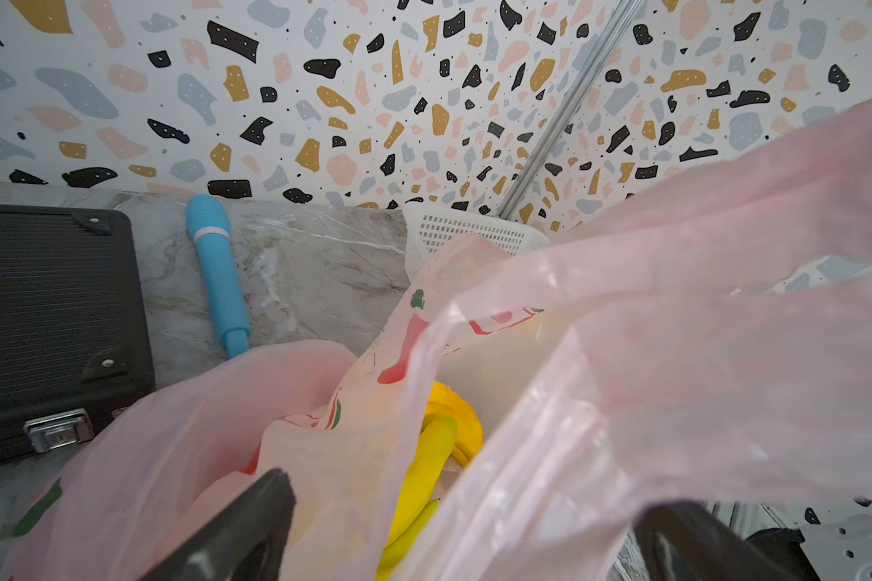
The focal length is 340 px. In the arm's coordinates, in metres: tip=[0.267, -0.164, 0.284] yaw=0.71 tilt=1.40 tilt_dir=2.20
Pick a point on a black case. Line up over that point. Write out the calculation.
Black case: pixel (64, 321)
Spot straight below the gripper: below the picture
Gap right in the picture ≈ -0.234 m
Gap up in the picture ≈ 0.145 m
Picture right, in the arm's axes = (cos(yaw), sin(yaw)) = (cos(0.71), sin(0.71)) = (0.758, 0.652)
Picture up, in the arm's axes = (-sin(yaw), cos(yaw)) = (-0.652, 0.758)
Move = gap right · picture right + gap up · picture up = -0.234 · (0.758, 0.652) + 0.145 · (-0.652, 0.758) = (-0.272, -0.043) m
Target = tip + move = (0.267, -0.164) + (-0.272, -0.043) = (-0.005, -0.207) m
Distance to move = √((-0.272)² + (-0.043)²) = 0.275 m
Lined up to begin with (within 0.02 m)? 0.275 ≥ 0.02, so no
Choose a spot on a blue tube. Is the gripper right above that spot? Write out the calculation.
Blue tube: pixel (209, 226)
Spot straight below the gripper: below the picture
Gap right in the picture ≈ -0.225 m
Gap up in the picture ≈ 0.320 m
Picture right, in the arm's axes = (cos(yaw), sin(yaw)) = (cos(0.71), sin(0.71)) = (0.758, 0.652)
Picture up, in the arm's axes = (-sin(yaw), cos(yaw)) = (-0.652, 0.758)
Move = gap right · picture right + gap up · picture up = -0.225 · (0.758, 0.652) + 0.320 · (-0.652, 0.758) = (-0.379, 0.096) m
Target = tip + move = (0.267, -0.164) + (-0.379, 0.096) = (-0.112, -0.068) m
Distance to move = √((-0.379)² + 0.096²) = 0.391 m
Lined up (within 0.02 m)? 0.391 ≥ 0.02, so no
